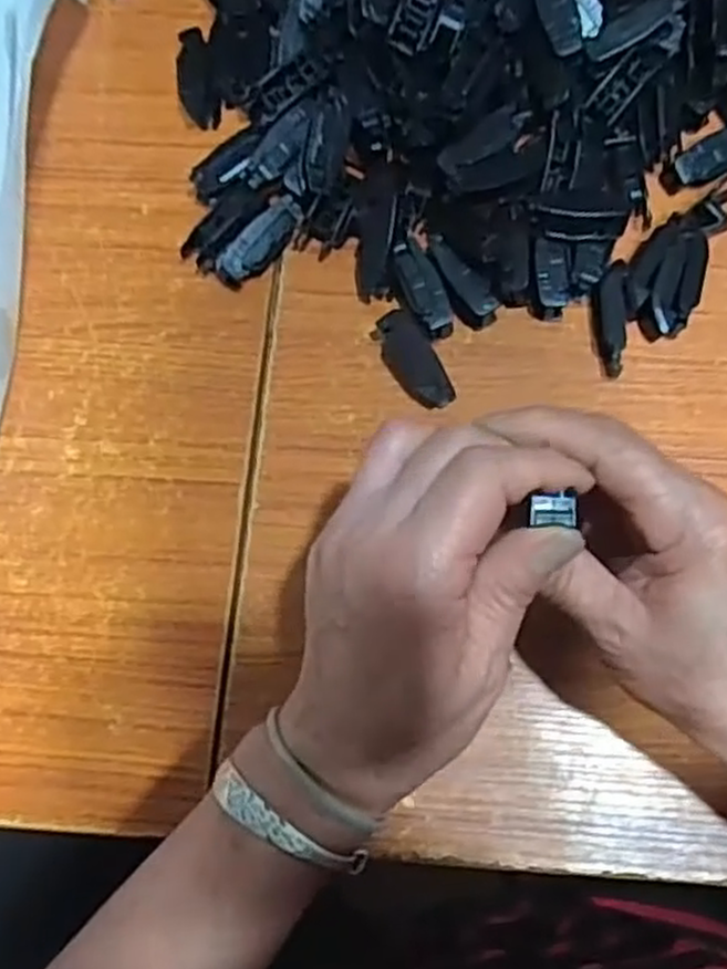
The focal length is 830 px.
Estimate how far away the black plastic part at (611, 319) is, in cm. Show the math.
Endpoints: (610, 265), (610, 379)
Real size ≈ 5.5 cm
Size in pixels = 379 − 265 = 114 px
Depth = focal length × real size ÷ size in pixels = 830 × 5.5 ÷ 114 = 40.0 cm
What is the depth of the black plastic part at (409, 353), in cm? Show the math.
Endpoints: (389, 311), (439, 409)
Real size ≈ 5.2 cm
Size in pixels = √((439 − 389)² + (409 − 311)²) = 110 px
Depth = focal length × real size ÷ size in pixels = 830 × 5.2 ÷ 110 = 39.2 cm
